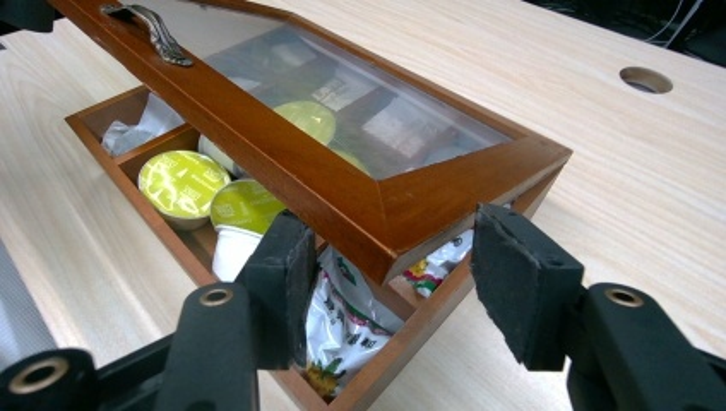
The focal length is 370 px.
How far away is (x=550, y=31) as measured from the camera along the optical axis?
1.455 ft

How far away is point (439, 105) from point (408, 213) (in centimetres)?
17.1

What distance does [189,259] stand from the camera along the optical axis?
0.589ft

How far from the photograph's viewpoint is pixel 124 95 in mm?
263

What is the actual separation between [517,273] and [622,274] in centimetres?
21.2

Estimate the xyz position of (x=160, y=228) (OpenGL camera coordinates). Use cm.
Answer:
(-10.4, -1.2, -19.1)

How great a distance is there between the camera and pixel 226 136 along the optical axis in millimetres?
116

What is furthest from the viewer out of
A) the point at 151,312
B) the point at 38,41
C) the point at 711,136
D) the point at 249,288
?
the point at 38,41

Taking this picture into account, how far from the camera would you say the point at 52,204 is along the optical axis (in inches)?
10.39

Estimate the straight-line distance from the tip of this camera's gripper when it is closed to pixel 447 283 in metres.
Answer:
0.069

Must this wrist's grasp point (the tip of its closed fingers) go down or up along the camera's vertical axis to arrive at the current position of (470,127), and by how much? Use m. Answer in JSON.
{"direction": "up", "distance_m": 0.055}

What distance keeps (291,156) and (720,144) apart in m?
0.391

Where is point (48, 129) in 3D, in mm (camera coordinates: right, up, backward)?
(-267, 65, -315)

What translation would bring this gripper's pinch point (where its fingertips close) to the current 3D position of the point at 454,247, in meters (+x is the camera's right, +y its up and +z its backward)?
(0.039, -0.015, -0.081)

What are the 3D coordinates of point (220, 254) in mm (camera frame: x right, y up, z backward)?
(-74, -25, -192)

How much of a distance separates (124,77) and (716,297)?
0.508 meters

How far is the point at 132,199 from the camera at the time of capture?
204 mm

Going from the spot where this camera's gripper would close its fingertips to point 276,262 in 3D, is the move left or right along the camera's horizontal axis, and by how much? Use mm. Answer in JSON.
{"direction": "left", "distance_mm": 25}

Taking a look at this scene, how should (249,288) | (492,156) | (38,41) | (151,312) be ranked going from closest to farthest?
(249,288)
(492,156)
(151,312)
(38,41)

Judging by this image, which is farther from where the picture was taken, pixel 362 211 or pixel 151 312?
pixel 151 312

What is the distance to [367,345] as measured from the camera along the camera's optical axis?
6.81 inches

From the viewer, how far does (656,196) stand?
0.280m

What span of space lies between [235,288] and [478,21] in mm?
483

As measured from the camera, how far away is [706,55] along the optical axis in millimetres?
834

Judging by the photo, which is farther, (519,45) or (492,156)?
(519,45)

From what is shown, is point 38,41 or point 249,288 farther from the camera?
point 38,41

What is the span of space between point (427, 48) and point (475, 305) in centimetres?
29.9
